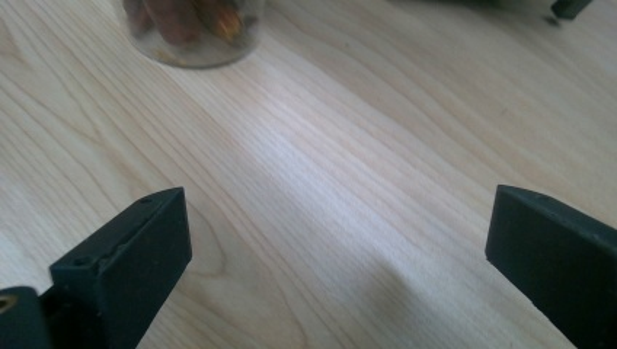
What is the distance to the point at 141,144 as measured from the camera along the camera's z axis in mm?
117

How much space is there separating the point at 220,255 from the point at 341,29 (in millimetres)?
130

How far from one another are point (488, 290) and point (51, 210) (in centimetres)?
15.7

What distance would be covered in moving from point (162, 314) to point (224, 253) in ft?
0.083

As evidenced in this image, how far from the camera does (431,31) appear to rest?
0.183 m

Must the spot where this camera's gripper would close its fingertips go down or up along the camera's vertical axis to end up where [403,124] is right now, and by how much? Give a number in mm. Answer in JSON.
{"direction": "up", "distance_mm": 32}

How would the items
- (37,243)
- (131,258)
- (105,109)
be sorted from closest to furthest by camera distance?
(131,258) → (37,243) → (105,109)

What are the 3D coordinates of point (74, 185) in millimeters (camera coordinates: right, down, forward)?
(-79, 3, 107)

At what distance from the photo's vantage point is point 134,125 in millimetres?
120

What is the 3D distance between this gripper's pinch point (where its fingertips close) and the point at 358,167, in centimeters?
2.6

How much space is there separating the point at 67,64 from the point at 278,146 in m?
0.091

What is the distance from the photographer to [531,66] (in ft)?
0.618

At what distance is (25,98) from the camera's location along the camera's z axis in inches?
4.58

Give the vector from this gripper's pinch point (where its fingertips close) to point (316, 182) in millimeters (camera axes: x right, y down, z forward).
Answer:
(-5, -5, 13)

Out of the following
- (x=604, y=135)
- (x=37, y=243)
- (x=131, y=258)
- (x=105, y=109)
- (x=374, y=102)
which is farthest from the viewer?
(x=604, y=135)

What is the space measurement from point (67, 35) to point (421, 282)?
0.573 feet

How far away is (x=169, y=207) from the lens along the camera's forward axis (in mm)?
76

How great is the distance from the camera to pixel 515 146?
156mm

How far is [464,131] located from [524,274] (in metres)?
0.092

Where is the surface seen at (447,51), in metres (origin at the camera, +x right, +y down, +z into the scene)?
(0.080, -0.070, 0.178)

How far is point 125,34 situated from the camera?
0.441 feet

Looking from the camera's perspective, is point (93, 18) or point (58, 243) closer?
point (58, 243)

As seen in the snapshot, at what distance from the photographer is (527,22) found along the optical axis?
209mm

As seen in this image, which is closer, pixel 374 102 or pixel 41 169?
pixel 41 169

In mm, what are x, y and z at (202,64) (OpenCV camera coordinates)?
(-45, -48, 136)

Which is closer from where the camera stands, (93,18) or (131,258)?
(131,258)

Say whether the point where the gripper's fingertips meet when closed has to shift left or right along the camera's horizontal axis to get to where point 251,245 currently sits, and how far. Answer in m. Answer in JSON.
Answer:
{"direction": "left", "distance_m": 0.029}
